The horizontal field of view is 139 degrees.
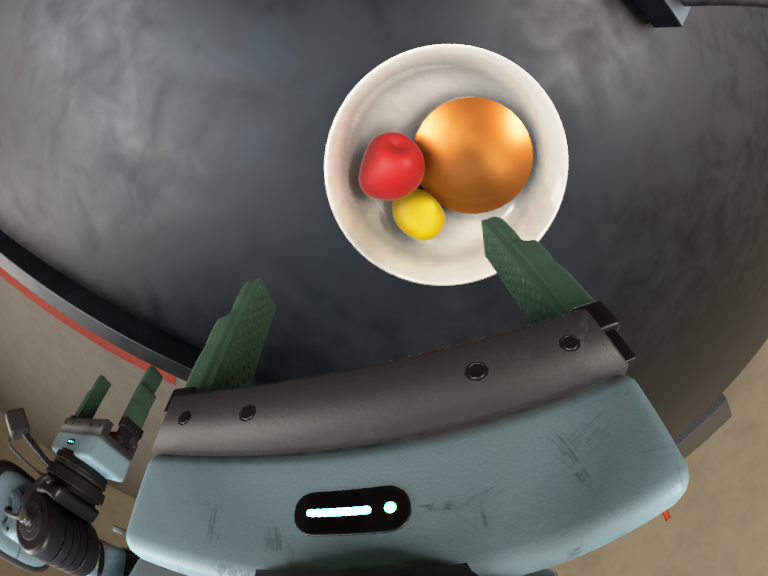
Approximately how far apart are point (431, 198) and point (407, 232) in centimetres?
3.0

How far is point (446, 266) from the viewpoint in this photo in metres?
0.244

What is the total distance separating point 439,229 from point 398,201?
0.036 m

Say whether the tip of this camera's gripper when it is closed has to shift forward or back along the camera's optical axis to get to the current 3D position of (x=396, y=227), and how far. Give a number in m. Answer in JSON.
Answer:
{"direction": "forward", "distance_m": 0.094}

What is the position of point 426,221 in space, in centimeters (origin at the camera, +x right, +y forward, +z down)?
(3.0, 21.9, -4.7)

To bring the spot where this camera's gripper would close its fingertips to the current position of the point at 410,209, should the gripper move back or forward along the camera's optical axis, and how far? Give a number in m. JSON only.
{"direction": "forward", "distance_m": 0.066}

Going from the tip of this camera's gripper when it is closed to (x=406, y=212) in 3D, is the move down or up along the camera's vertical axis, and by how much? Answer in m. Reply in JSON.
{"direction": "up", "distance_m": 0.042}

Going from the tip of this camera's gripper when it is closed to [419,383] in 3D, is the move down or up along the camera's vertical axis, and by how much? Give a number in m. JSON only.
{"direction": "down", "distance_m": 0.030}

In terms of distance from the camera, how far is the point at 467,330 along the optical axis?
335 millimetres

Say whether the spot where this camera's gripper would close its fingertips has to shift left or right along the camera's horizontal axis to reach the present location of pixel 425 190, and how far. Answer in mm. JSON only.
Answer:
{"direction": "right", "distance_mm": 37}

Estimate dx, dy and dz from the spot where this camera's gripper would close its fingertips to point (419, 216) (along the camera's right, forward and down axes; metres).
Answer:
(0.031, 0.066, -0.039)

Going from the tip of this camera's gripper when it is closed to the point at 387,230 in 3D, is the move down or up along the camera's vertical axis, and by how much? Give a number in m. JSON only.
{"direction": "up", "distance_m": 0.034}

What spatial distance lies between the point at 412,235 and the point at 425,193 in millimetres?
32

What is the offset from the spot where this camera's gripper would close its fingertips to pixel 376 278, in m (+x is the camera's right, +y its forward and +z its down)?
(-0.001, 0.140, 0.002)

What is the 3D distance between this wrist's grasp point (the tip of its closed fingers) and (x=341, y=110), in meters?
0.096

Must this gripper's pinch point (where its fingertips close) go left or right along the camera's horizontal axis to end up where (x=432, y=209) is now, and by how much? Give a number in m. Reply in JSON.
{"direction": "right", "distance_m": 0.040}

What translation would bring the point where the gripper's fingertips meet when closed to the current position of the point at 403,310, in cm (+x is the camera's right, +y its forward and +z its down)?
(2.5, 16.2, 3.3)

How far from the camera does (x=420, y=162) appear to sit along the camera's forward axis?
0.624ft

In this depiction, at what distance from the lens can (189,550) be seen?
0.035 m

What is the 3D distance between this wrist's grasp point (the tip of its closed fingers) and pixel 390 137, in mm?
94
